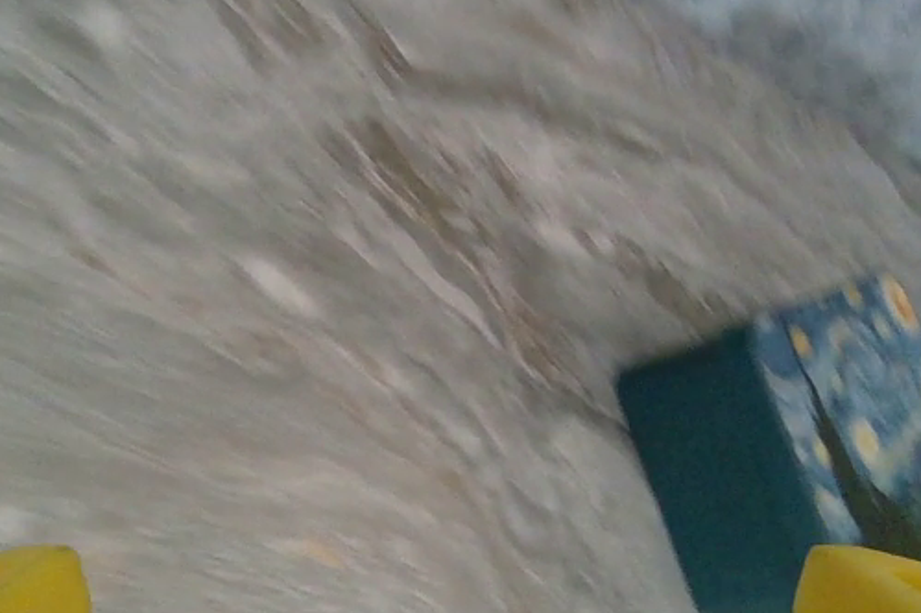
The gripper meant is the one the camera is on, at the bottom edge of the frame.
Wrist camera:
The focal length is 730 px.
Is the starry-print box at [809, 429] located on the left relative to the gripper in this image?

no

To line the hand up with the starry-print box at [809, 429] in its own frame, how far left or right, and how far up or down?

right: 15.1 cm; down: 9.6 cm

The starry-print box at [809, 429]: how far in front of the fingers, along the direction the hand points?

about 17.7 cm

